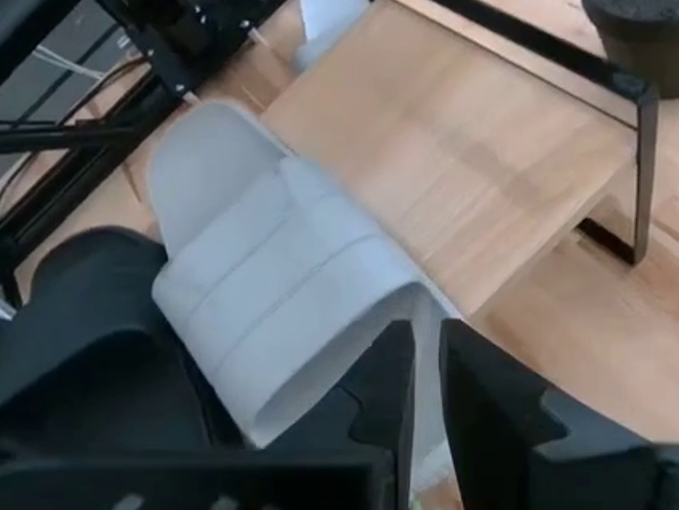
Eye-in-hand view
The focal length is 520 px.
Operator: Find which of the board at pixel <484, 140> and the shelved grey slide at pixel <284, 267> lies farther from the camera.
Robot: The board
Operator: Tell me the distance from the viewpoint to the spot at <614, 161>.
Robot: Around 21.2 cm
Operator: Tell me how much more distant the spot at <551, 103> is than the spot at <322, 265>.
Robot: Around 3.9 cm
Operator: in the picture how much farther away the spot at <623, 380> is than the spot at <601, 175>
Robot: Around 9.6 cm
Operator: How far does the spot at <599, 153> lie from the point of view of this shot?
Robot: Around 21.7 cm
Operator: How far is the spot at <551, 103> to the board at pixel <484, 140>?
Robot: Around 3.5 cm
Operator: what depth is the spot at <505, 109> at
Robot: Around 24.7 cm
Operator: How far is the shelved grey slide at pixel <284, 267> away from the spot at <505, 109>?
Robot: Around 13.5 cm
